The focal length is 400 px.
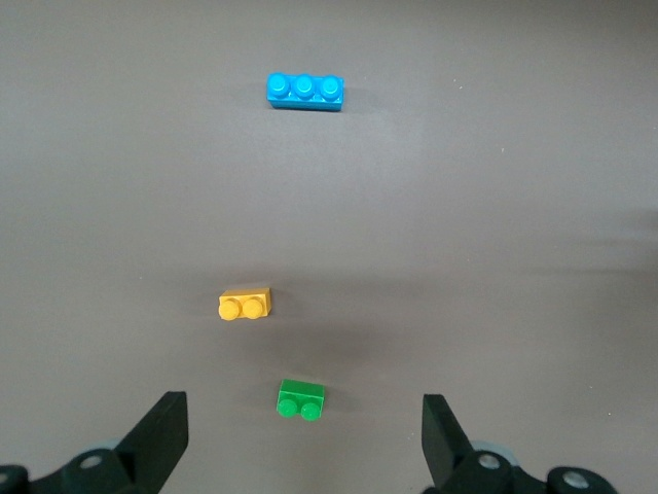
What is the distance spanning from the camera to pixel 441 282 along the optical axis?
0.569 meters

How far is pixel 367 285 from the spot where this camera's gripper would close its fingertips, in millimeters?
409

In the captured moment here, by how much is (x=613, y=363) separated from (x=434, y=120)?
44.9 cm

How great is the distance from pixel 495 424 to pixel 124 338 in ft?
1.858

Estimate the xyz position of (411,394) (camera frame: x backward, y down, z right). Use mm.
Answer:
(-594, 214, 119)

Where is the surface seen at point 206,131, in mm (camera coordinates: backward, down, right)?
(-533, -161, -169)

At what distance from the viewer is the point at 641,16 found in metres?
0.523

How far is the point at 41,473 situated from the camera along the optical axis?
0.602 m

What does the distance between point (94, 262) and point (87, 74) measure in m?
0.252

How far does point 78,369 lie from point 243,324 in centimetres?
25.4

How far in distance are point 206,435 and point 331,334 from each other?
247mm

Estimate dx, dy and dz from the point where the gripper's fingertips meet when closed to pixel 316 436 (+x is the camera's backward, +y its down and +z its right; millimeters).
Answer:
(-437, 219, -14)

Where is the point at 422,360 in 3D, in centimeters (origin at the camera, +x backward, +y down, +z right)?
(-58.6, 16.1, 13.2)

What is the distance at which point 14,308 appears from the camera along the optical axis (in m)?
0.565

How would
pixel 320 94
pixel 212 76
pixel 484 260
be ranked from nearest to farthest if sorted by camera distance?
pixel 320 94 → pixel 212 76 → pixel 484 260

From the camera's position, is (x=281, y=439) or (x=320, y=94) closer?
(x=320, y=94)

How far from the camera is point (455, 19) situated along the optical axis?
519mm

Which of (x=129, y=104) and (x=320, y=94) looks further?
(x=129, y=104)

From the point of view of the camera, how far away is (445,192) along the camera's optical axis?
0.551 meters

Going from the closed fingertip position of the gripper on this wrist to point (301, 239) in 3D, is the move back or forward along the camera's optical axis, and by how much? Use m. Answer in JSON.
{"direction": "forward", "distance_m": 0.393}

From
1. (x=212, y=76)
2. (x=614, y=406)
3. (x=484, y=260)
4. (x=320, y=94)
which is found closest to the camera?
(x=320, y=94)

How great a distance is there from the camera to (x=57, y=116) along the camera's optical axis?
0.527 m

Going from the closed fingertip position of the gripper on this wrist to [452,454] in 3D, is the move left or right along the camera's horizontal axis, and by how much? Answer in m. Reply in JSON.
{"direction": "right", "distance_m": 0.045}

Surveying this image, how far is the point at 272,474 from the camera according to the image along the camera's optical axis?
24.01 inches

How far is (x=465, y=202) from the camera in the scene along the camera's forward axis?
553 mm

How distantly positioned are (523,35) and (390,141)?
22.3 cm
